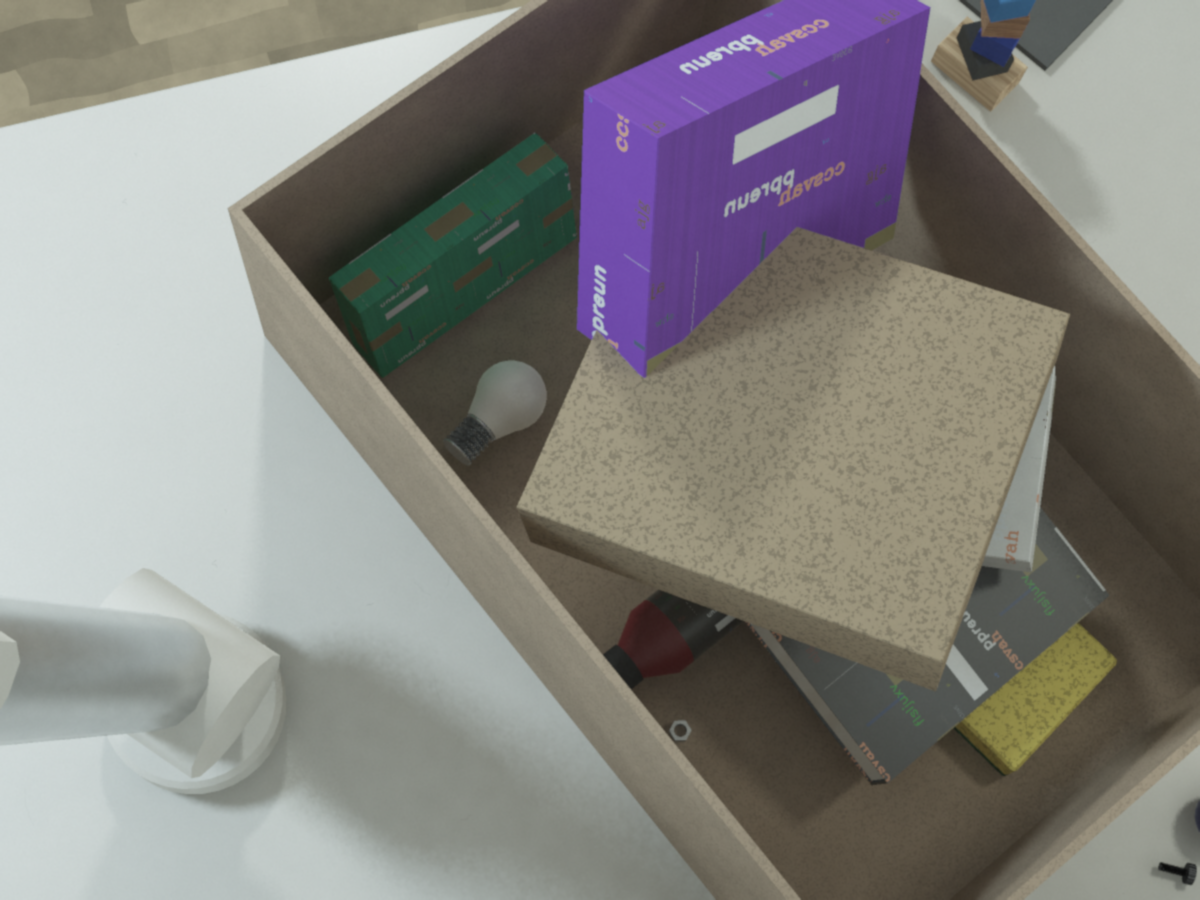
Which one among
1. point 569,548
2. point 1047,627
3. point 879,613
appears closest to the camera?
point 879,613

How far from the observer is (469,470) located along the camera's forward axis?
1.37 meters

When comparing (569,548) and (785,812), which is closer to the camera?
(569,548)

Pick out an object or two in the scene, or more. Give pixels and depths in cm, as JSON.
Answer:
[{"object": "bulb", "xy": [498, 408], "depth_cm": 133.8}, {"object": "bolt", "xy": [1184, 872], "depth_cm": 131.0}]

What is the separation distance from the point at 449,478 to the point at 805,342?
0.22m

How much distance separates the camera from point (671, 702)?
1.33 meters

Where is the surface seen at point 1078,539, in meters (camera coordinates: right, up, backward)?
(0.334, -0.063, -1.380)

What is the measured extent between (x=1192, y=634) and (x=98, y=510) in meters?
0.76

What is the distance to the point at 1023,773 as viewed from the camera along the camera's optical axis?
132.9cm

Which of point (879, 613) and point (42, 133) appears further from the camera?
point (42, 133)

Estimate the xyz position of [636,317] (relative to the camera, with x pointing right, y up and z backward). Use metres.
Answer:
(0.021, 0.077, -1.143)

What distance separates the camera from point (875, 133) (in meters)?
1.20

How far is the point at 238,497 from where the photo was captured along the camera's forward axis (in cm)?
135.5

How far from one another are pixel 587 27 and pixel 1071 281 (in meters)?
0.36

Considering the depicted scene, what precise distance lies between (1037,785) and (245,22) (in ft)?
4.87

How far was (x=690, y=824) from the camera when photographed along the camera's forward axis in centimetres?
119.1

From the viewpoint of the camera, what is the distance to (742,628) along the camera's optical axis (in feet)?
4.42

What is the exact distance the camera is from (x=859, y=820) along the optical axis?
1.31m
